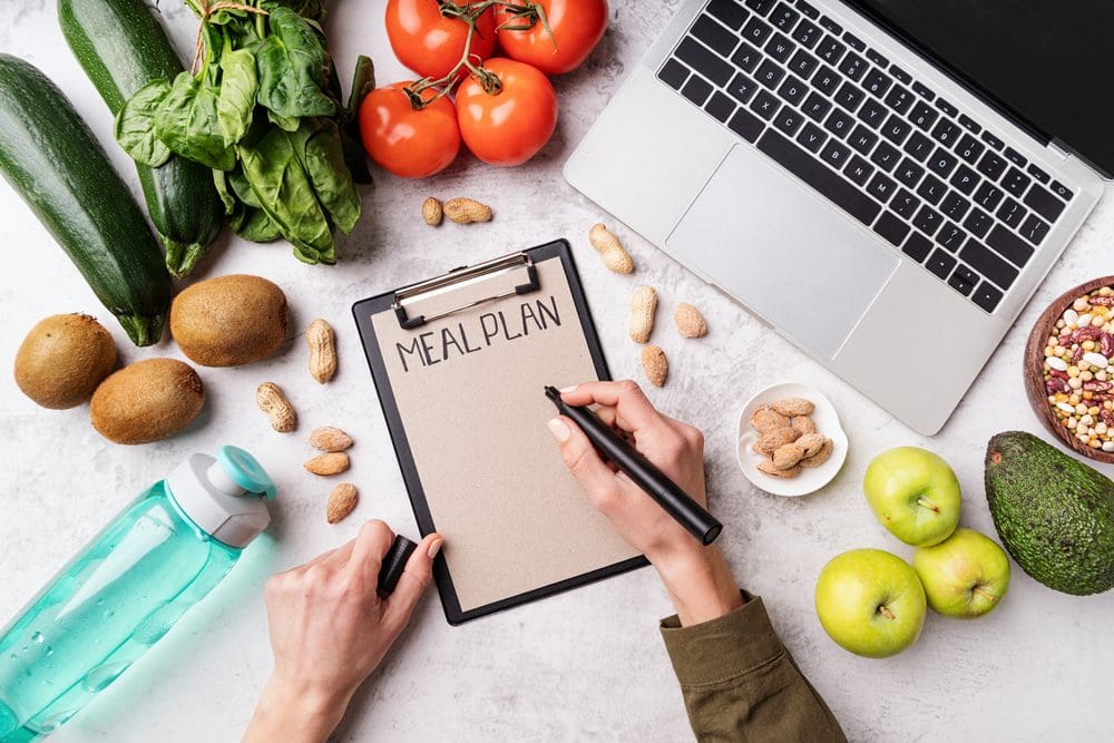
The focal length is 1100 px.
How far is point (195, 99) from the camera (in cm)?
65.5
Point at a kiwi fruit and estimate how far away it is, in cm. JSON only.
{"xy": [230, 320], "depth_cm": 69.7}
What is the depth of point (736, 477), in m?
0.751
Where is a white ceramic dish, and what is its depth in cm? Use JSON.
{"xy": [822, 427], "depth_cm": 74.0}
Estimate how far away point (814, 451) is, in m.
0.725
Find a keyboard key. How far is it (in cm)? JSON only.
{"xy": [819, 177], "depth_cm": 71.7}
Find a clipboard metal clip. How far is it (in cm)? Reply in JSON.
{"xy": [462, 279], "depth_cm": 74.9}
